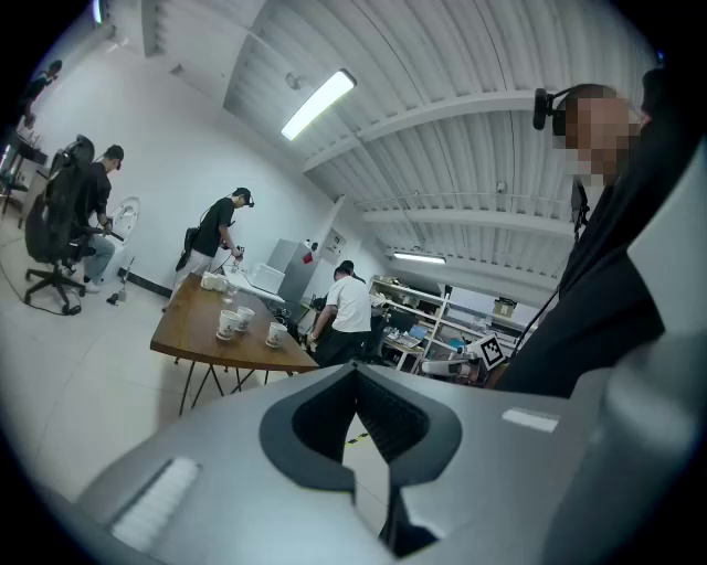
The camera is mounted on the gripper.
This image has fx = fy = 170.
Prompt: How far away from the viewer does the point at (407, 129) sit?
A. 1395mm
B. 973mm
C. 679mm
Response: A

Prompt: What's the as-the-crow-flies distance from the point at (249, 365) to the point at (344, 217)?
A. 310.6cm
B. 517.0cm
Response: A

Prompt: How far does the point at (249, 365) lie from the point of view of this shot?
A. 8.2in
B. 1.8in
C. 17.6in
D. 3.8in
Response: C

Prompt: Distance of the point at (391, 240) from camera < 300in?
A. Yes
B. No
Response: A

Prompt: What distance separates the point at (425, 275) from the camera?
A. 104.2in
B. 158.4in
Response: B

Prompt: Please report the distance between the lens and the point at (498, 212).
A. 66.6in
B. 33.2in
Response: A

